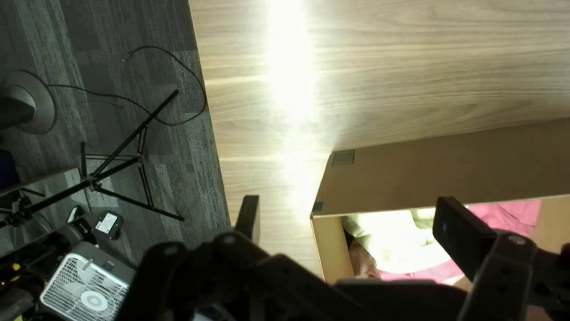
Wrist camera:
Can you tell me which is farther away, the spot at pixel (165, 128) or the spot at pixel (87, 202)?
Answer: the spot at pixel (87, 202)
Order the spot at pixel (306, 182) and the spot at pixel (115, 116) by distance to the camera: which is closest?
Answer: the spot at pixel (306, 182)
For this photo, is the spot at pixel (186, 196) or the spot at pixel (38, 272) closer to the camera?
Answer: the spot at pixel (186, 196)
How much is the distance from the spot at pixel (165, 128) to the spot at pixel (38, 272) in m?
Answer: 1.33 metres
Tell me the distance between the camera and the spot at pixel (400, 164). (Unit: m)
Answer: 0.47 metres
